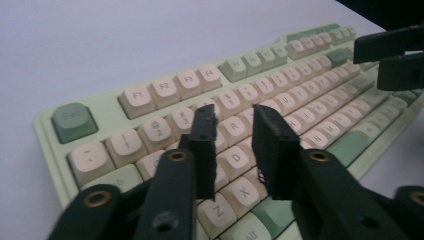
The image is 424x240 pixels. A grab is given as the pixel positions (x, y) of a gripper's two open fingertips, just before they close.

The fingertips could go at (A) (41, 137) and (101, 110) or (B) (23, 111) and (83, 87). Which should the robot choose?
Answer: A

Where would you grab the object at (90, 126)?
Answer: [[32, 136], [109, 110]]

